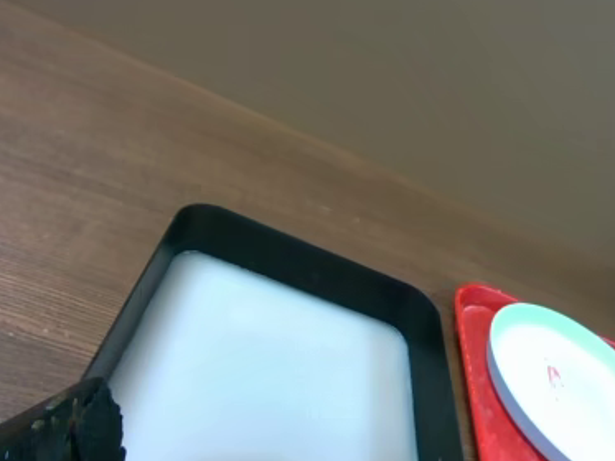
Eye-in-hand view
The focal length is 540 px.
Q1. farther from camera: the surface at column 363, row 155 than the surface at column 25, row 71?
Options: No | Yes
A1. Yes

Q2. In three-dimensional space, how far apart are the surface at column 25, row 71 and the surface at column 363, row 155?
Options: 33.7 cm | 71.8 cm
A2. 33.7 cm

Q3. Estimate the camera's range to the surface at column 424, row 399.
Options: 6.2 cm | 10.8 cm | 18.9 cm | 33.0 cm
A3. 33.0 cm

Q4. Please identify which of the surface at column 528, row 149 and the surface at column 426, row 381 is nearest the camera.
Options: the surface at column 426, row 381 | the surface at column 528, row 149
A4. the surface at column 426, row 381

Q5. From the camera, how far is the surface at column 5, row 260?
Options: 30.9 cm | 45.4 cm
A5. 30.9 cm

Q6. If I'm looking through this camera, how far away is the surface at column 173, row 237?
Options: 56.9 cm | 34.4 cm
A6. 34.4 cm

